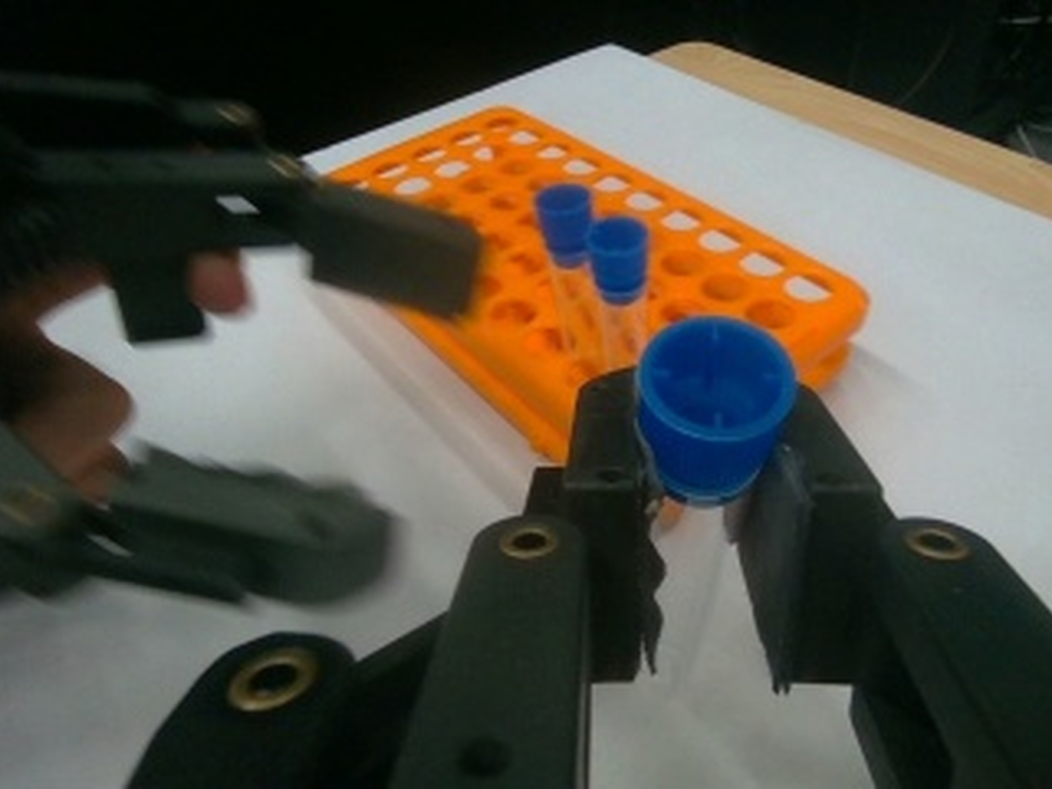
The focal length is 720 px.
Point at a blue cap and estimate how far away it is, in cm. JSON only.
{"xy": [619, 238], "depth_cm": 17.9}
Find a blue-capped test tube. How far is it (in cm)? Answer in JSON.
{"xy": [560, 202], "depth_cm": 19.2}
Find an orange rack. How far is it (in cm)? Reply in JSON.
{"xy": [475, 169], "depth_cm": 34.7}
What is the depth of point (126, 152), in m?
0.144
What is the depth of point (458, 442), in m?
0.287
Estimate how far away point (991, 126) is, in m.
1.606
